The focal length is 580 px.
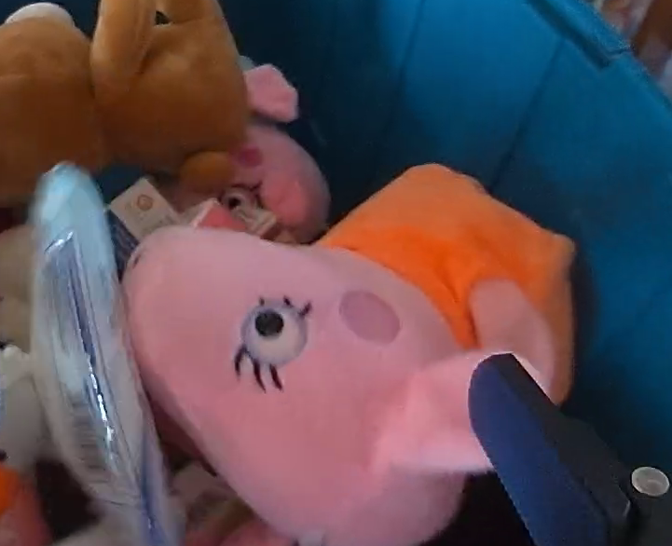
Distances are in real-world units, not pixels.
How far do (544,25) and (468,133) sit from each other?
7.8cm

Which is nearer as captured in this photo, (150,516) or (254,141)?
(150,516)

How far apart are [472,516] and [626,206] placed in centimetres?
12.8

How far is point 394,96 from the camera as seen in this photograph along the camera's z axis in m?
0.345

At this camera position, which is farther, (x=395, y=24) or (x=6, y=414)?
(x=395, y=24)

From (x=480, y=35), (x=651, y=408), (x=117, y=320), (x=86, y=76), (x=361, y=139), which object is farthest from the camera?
(x=361, y=139)

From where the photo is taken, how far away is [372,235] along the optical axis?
20.3 cm

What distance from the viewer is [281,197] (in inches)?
11.84

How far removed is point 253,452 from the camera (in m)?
0.134

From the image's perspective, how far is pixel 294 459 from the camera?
134 millimetres

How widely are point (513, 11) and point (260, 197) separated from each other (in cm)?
15.9

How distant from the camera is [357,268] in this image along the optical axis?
0.542 ft

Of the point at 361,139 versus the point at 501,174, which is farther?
the point at 361,139

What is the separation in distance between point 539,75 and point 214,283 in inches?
6.89

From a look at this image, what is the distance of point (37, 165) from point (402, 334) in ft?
0.588

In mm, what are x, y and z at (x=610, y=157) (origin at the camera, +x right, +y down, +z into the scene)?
(112, -42, 210)

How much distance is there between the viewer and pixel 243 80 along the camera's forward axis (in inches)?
10.43

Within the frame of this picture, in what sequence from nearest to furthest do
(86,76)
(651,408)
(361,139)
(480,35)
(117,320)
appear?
(117,320), (651,408), (86,76), (480,35), (361,139)

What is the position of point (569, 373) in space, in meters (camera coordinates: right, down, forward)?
(0.103, 0.046, 0.234)

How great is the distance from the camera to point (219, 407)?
0.134 meters

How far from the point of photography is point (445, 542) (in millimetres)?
179

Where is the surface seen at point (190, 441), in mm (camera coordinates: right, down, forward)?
(-36, 45, 142)

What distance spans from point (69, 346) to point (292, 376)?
58mm
